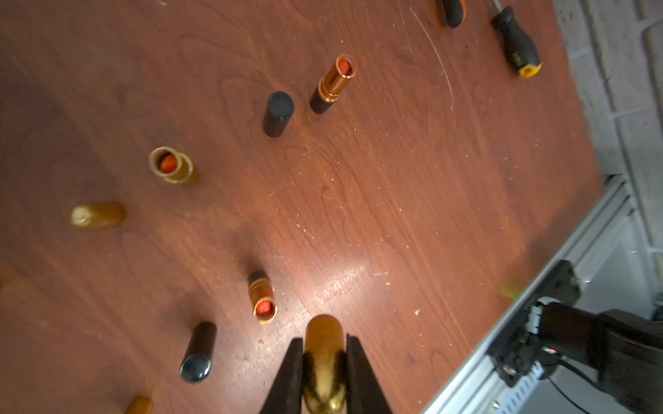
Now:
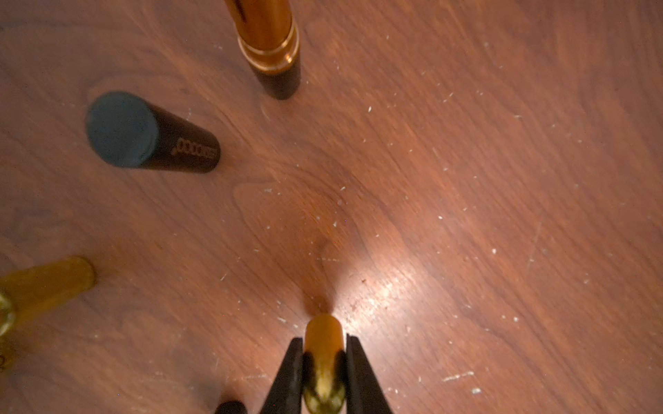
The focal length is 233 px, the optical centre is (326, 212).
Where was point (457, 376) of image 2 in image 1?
[379, 273]
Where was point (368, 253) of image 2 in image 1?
[345, 198]
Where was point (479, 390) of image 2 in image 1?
[389, 283]
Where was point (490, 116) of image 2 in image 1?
[402, 147]
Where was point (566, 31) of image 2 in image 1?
[432, 121]
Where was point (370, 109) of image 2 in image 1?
[355, 129]
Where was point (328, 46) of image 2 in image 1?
[341, 97]
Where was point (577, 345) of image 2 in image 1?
[432, 265]
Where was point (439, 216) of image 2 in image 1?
[379, 187]
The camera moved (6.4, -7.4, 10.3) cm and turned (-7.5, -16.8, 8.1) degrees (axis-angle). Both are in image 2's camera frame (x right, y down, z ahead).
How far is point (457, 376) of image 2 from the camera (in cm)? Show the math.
Same point in image 1: (379, 273)
Lens distortion: small, but non-square pixels can throw off triangulation
Depth ~ 13.9 cm
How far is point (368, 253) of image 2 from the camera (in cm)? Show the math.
Same point in image 1: (345, 198)
Lens distortion: small
Corrected for the turn = (345, 198) rotated by (7.5, 16.8, -8.1) degrees = (414, 157)
Shift in y = 157 - 253 = -96 px
Pixels from centre = 157 - 212 = -55 px
Depth = (focal length * move down - pixels from centre * move ahead) / shift = (233 * (-7.4) - (-55) * 10.3) / (-96) = (-1724.2 - (-566.5)) / (-96) = -1157.7 / (-96) = 12.1 cm
